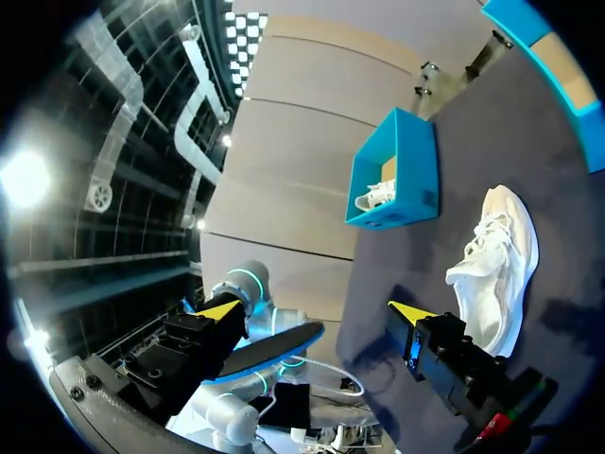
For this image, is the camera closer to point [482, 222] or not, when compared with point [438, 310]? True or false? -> true
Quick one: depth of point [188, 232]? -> 597.8 cm
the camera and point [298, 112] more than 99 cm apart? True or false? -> true
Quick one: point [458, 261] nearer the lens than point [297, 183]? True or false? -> true
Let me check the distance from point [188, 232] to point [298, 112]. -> 616.2 cm
